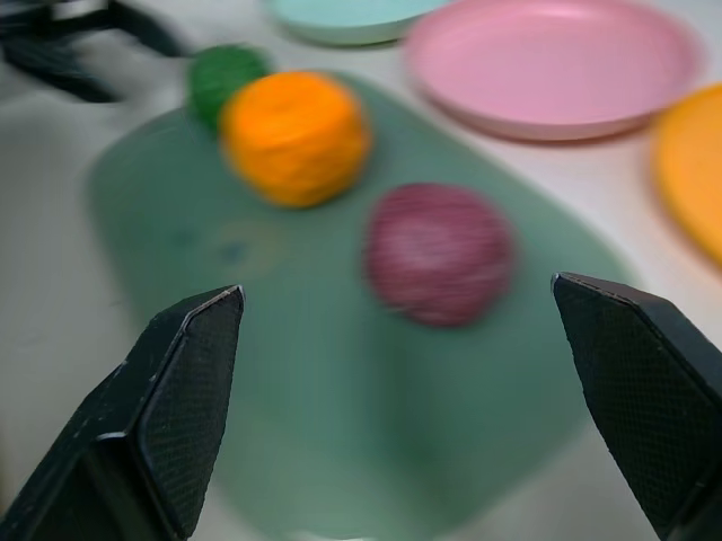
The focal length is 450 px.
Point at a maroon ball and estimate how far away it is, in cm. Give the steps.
Location: (440, 245)
Endpoints: (366, 254), (512, 254)
Size in the image = 512 - 366 = 146 px
True size: about 5.8 cm
Depth = focal length * true size / size in the image = 450 * 5.8 / 146 = 17.9 cm
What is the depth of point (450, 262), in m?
0.163
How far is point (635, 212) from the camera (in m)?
0.234
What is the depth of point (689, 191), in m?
0.230
